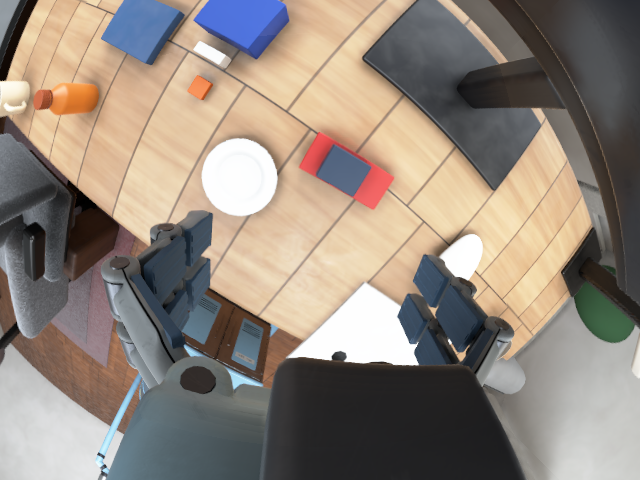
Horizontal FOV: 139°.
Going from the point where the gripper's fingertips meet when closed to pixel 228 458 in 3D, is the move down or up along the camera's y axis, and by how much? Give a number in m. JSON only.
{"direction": "down", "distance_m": 0.018}

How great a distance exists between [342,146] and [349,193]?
0.07 m

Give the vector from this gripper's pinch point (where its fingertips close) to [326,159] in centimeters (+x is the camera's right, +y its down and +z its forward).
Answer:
(1.2, -12.4, 18.7)

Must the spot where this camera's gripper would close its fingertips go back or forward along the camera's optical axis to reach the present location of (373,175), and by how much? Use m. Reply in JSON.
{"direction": "forward", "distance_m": 0.222}

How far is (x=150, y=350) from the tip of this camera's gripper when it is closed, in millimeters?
104

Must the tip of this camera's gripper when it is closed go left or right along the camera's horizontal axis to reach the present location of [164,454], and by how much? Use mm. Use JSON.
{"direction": "left", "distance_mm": 22}

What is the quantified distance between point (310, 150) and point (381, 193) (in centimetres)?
12.2

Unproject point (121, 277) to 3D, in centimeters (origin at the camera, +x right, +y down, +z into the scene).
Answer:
(-6.3, 1.2, 6.7)

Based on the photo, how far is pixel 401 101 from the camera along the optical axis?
34.6 centimetres

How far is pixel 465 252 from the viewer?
422 mm

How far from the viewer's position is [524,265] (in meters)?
0.47

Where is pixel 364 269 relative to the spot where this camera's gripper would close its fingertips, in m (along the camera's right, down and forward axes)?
(0.082, 0.034, 0.311)

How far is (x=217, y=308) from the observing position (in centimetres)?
100.2

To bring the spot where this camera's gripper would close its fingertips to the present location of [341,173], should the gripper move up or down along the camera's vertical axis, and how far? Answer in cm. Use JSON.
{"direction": "up", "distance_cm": 10.7}

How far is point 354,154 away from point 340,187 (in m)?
0.06

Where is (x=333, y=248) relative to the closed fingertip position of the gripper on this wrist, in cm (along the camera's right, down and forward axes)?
(2.6, -0.3, 29.3)

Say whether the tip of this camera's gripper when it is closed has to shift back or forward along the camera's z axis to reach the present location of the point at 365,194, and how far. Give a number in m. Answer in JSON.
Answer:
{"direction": "forward", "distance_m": 0.234}

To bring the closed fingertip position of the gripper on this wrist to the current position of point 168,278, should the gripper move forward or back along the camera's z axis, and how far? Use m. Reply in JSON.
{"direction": "back", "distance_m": 0.059}

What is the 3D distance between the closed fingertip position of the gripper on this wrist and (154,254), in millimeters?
87

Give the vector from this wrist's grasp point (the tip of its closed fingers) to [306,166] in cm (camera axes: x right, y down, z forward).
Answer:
(-1.6, -12.2, 21.5)
